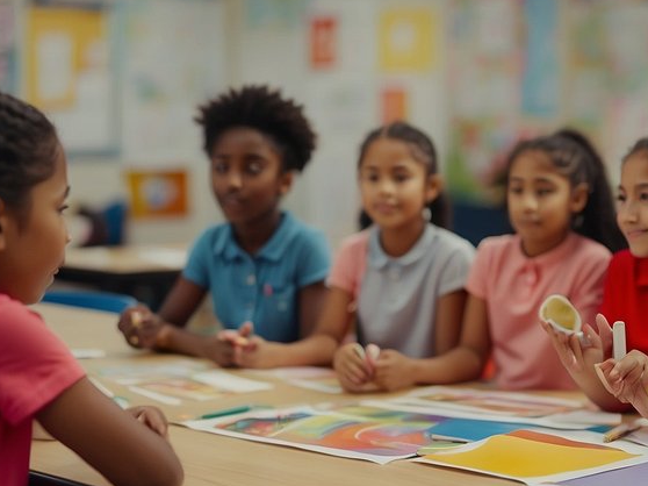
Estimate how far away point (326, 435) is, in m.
1.800
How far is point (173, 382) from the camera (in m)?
2.215
